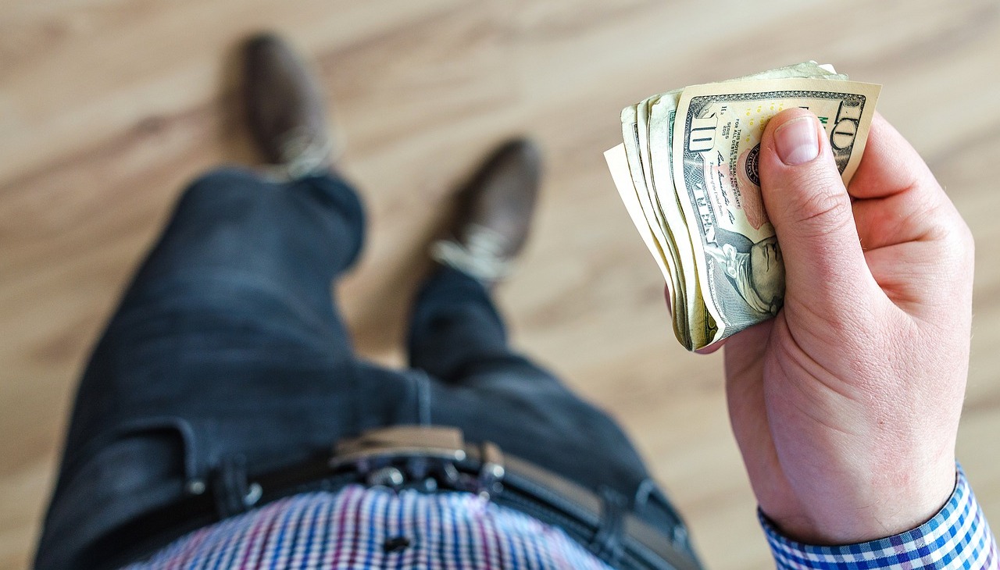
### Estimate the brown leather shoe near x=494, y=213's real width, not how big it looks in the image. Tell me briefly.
The brown leather shoe near x=494, y=213 measures 9.7 cm across.

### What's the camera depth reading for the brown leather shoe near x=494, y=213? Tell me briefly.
The estimated depth of the brown leather shoe near x=494, y=213 from the camera is 114.5 cm.

